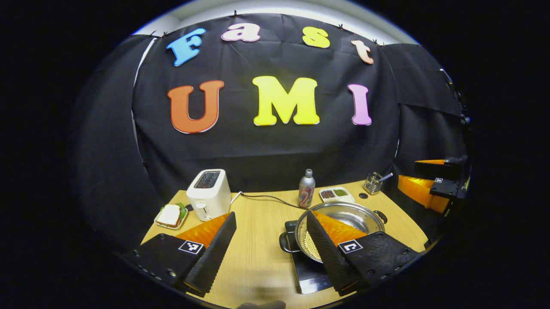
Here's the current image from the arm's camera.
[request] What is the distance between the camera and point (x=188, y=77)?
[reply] around 47.6 centimetres
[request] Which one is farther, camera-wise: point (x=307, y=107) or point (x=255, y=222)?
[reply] point (x=307, y=107)
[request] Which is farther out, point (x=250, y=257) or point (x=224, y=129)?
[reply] point (x=224, y=129)
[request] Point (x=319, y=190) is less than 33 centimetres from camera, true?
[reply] no
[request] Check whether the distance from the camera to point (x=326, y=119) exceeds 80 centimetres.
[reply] no
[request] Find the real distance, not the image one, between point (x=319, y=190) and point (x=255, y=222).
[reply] around 35.3 centimetres
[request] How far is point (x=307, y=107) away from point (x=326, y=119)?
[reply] around 12.6 centimetres
